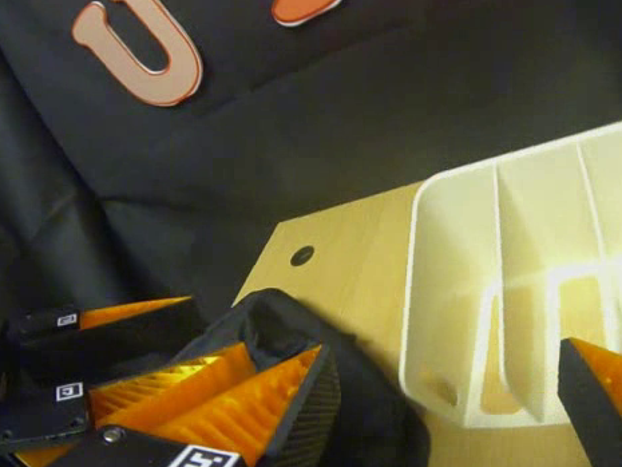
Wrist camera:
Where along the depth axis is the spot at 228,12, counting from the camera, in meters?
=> Approx. 0.569 m.
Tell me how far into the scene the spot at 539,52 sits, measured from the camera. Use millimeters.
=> Approx. 469 mm.
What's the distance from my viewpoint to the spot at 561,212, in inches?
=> Approx. 14.3 in.
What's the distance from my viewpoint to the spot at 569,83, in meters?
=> Approx. 0.492 m.
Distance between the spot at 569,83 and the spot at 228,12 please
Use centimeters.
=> Approx. 52.7 cm.
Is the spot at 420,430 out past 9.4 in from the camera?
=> Yes.
